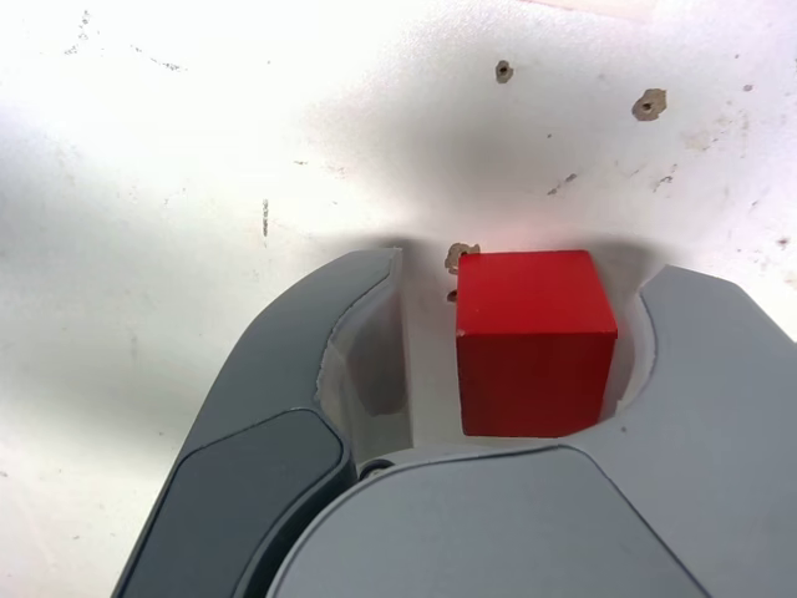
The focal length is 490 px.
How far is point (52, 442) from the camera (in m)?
0.240
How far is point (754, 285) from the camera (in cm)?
14.9
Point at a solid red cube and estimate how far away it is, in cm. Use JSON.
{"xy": [537, 343], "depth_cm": 11.8}
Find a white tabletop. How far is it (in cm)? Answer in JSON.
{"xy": [150, 313], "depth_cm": 18.3}
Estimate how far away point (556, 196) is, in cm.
14.0
